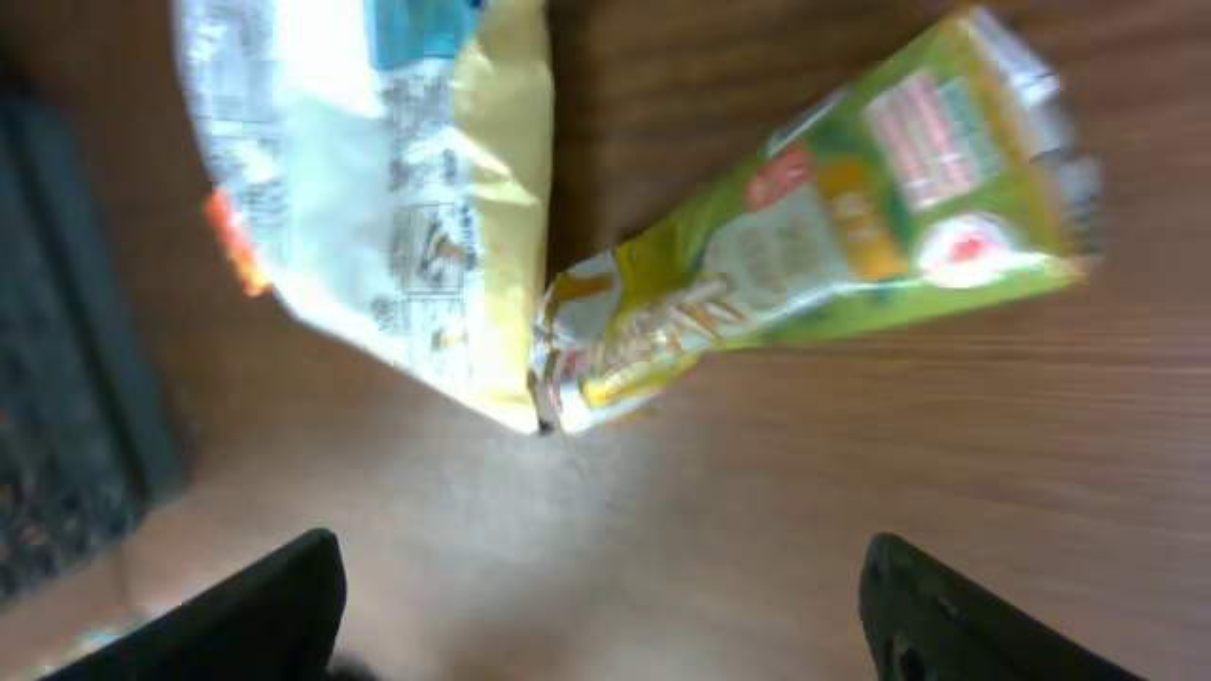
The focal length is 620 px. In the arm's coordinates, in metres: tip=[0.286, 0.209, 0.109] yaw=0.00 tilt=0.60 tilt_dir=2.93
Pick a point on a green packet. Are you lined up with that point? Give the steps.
Green packet: at (901, 216)
Going straight down, the gripper lands at: (812, 360)
Offset right in the picture ≈ 0.025 m
Offset up in the picture ≈ 0.048 m
Picture right, in the arm's axes = (cos(yaw), sin(yaw)) = (cos(0.00), sin(0.00)) = (1.000, 0.000)
Picture up, in the arm's axes = (-sin(yaw), cos(yaw)) = (0.000, 1.000)
Move = offset right × picture right + offset up × picture up = 0.025 × (1.000, 0.000) + 0.048 × (0.000, 1.000) = (0.025, 0.048) m
Goal = tip + move = (0.286, 0.209) + (0.025, 0.048) = (0.311, 0.257) m
Distance to move = √(0.025² + 0.048²) = 0.054 m
Lined up (within 0.02 m)? 0.054 ≥ 0.02, so no
